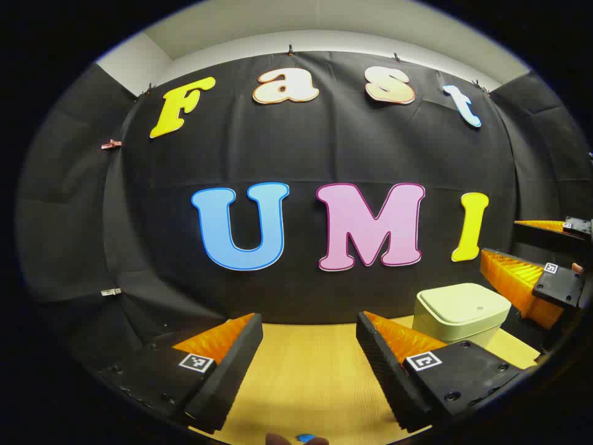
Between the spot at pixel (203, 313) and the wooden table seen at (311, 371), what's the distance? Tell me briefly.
Around 0.524 m.
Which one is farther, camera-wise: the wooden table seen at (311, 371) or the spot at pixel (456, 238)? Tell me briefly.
The spot at pixel (456, 238) sits farther back.
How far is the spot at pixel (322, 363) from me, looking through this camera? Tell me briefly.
It's roughly 0.449 m from the lens.
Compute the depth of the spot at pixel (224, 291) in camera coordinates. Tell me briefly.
Roughly 0.660 m from the viewpoint.
